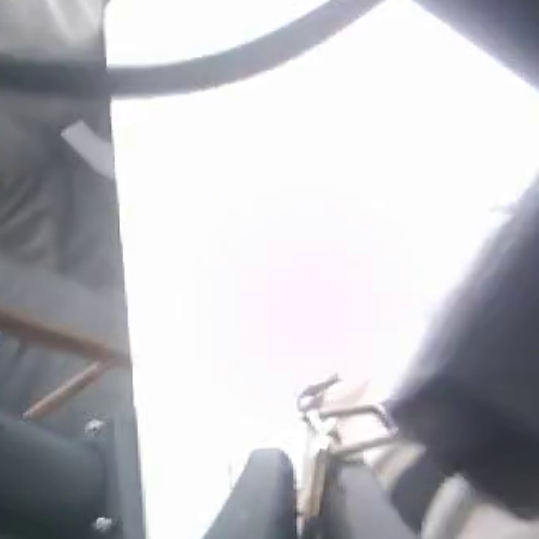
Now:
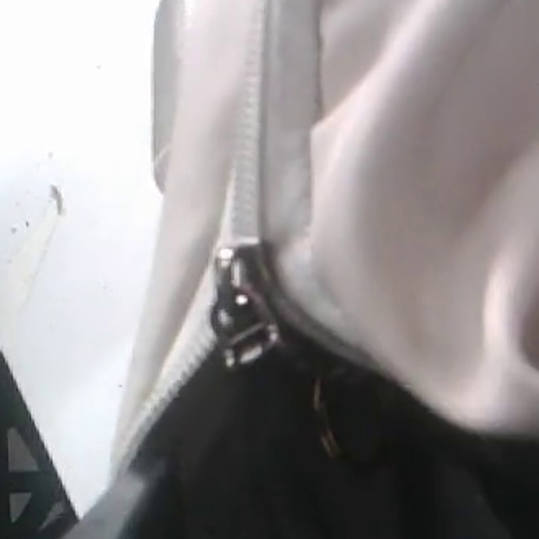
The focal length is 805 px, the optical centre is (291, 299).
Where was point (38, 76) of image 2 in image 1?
[247, 355]
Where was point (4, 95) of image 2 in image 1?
[217, 362]
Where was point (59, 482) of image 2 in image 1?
out of view
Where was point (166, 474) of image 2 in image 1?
on the gripper
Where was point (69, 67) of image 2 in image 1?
[272, 357]
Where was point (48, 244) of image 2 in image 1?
[213, 514]
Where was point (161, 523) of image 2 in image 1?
on the gripper
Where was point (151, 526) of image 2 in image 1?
on the gripper
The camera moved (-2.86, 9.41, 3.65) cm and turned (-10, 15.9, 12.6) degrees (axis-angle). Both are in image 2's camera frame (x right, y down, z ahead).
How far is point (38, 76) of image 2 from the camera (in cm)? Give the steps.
Match in image 1: (247, 355)
Lens distortion: small
Corrected for the turn = (247, 355) rotated by (10, -15.9, -12.6) degrees = (13, 248)
Disparity in y = 248 - 76 = 172 px
Pixels from centre = 248 - 299 = -51 px
Depth = (focal length * move down - pixels from centre * move ahead) / disparity = (805 * 9.41 - (-51) * 3.65) / 172 = (7575.05 - (-186.15)) / 172 = 7761.2 / 172 = 45.1 cm
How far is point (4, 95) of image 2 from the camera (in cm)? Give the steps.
Match in image 1: (217, 362)
Lens distortion: small
Corrected for the turn = (217, 362) rotated by (10, -15.9, -12.6) degrees = (-18, 262)
Disparity in y = 262 - 95 = 167 px
Pixels from centre = 262 - 299 = -37 px
Depth = (focal length * move down - pixels from centre * move ahead) / disparity = (805 * 9.41 - (-37) * 3.65) / 167 = (7575.05 - (-135.05)) / 167 = 7710.1 / 167 = 46.2 cm
